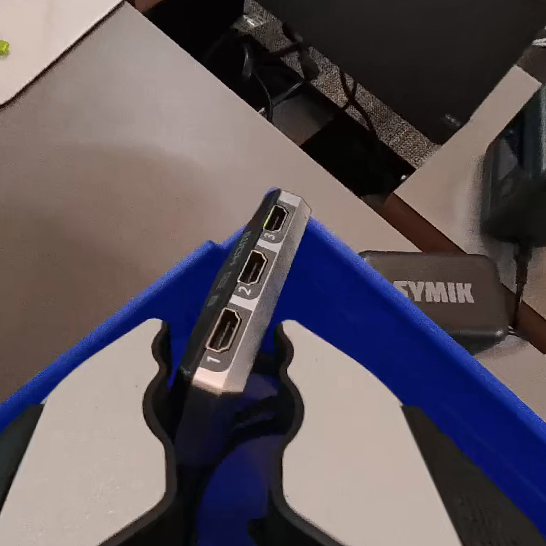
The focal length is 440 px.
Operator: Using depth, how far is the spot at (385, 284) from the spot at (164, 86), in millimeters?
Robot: roughly 237 millimeters
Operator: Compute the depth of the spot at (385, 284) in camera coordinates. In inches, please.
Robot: roughly 7 inches
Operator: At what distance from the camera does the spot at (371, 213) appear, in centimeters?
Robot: roughly 31 centimeters
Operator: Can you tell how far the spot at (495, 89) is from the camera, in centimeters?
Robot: roughly 37 centimeters
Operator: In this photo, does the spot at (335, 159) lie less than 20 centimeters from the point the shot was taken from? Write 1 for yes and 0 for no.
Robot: 0
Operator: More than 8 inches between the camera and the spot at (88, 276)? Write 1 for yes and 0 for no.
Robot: 1
